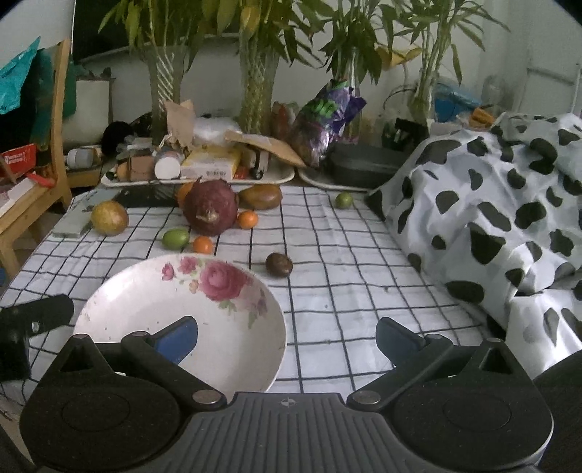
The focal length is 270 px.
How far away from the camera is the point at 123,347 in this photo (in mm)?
75

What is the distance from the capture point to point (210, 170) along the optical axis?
0.508 m

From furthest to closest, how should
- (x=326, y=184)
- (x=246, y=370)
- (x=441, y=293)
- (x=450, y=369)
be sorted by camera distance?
(x=326, y=184), (x=441, y=293), (x=246, y=370), (x=450, y=369)

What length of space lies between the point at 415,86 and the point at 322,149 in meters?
0.840

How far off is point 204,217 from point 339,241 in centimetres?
19.5

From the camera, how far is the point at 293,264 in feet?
1.134

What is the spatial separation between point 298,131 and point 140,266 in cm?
44.5

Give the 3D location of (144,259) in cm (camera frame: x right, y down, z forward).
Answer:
(-19.0, 0.8, 32.5)

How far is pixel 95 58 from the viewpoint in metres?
0.734

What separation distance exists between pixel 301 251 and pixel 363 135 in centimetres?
50.9

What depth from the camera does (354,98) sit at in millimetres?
513

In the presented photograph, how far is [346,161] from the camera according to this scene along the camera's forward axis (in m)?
0.492

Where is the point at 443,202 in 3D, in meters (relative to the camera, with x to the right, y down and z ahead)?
(0.252, -0.082, 0.386)

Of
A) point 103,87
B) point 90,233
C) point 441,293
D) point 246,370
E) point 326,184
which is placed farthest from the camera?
point 103,87

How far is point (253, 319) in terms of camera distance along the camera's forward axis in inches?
10.14

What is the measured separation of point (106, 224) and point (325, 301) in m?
0.324

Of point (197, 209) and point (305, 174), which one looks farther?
point (305, 174)

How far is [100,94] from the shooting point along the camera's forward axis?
2.429 feet

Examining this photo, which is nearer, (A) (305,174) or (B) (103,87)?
(A) (305,174)

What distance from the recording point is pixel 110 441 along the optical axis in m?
0.034

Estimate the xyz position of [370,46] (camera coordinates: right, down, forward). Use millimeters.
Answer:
(201, -504, 499)

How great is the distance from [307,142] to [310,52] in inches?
9.03

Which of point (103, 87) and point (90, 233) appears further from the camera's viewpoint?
point (103, 87)
